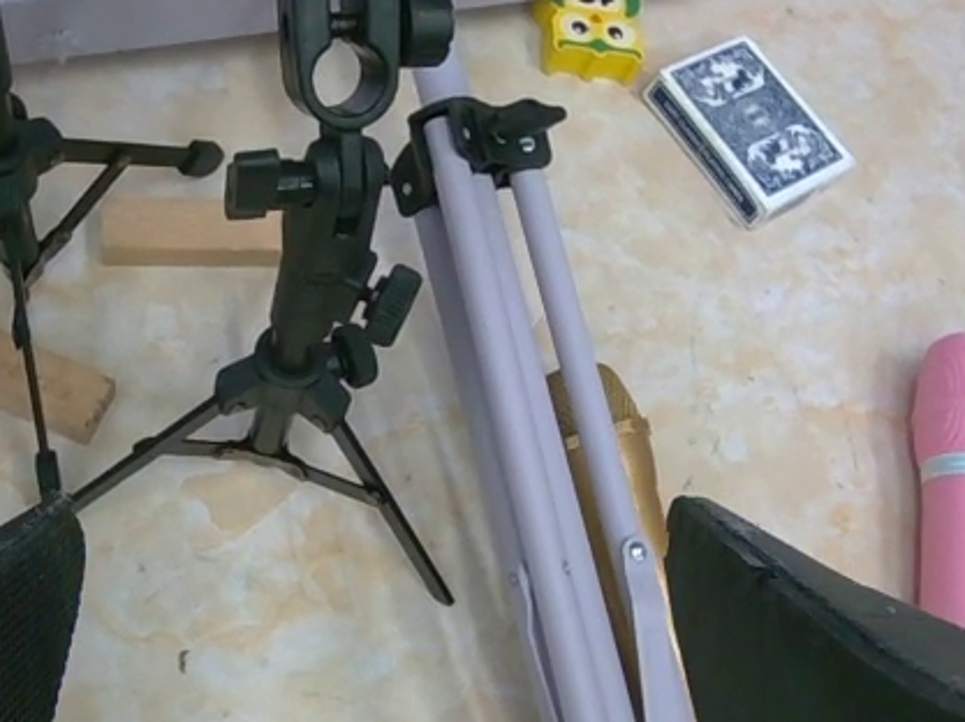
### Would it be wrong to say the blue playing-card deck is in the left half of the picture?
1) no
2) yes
2

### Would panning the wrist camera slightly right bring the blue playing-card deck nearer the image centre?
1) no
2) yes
2

